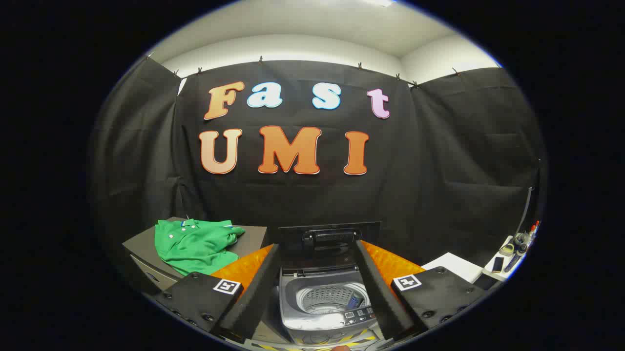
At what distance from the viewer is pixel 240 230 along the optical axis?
0.41 meters

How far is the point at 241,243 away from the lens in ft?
1.19

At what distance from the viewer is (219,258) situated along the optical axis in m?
0.25

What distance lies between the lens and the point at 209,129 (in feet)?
2.76

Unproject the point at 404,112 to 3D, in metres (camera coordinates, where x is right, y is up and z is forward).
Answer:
(0.707, 0.648, 1.048)

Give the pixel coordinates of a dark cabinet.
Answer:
(146, 265)

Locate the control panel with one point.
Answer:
[359,314]

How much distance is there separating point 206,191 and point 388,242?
1459 millimetres

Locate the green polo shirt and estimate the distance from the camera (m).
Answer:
(197, 243), 0.248 m

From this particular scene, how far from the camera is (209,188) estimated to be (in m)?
0.93

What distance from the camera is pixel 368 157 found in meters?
1.03

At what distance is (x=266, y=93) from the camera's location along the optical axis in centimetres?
87.7

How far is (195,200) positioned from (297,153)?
86.7 centimetres

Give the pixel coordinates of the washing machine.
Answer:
(322, 312)

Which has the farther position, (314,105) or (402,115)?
(402,115)

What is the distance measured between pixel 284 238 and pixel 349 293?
36.9 centimetres

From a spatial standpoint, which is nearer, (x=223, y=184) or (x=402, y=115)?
(x=223, y=184)

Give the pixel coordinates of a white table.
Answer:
(451,265)

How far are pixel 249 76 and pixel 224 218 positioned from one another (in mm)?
1206

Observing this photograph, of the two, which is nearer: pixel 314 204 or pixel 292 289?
pixel 292 289

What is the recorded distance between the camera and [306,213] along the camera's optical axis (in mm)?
1026

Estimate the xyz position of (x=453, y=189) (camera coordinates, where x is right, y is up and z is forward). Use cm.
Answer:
(96.6, -5.9, 82.8)
